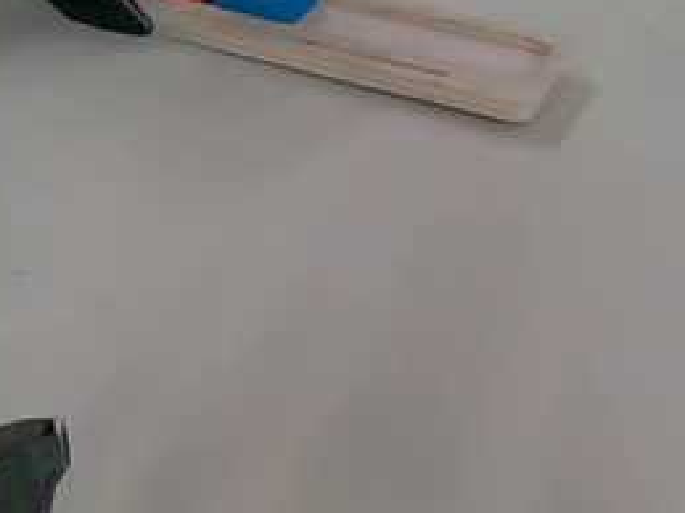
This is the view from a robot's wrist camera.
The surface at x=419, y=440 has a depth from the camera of 22 cm.
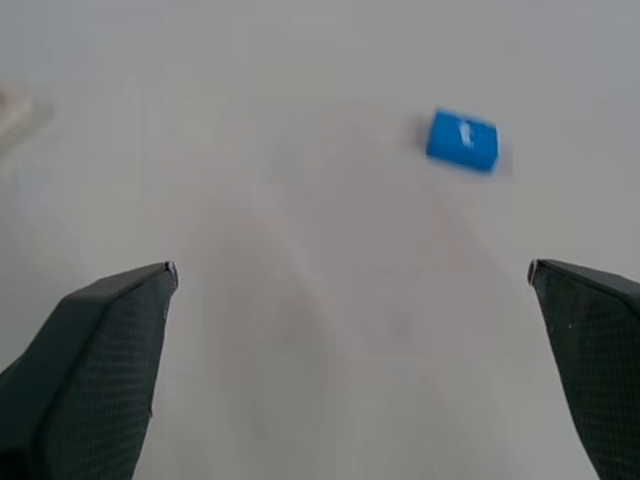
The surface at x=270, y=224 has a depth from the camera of 20 cm.
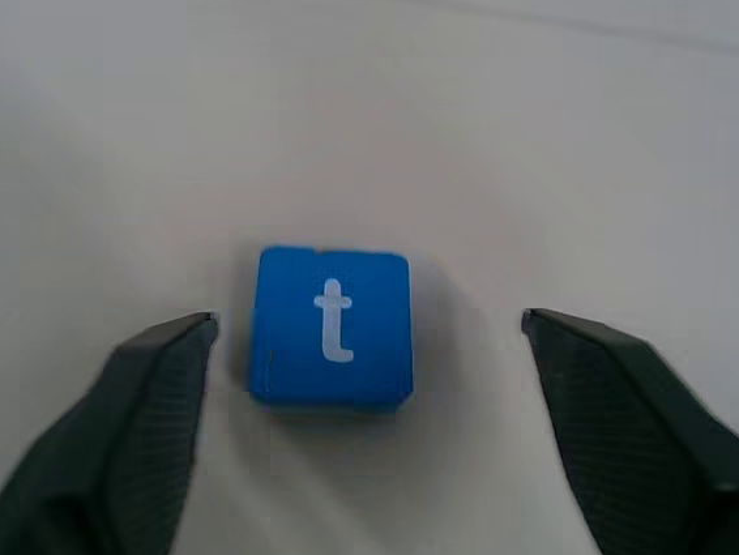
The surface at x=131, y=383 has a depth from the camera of 7 cm.
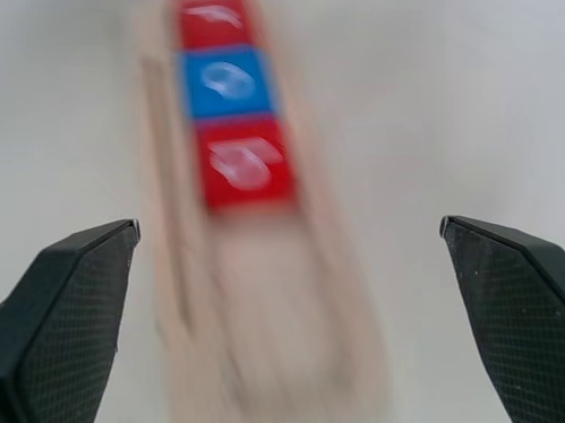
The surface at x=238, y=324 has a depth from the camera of 13 cm.
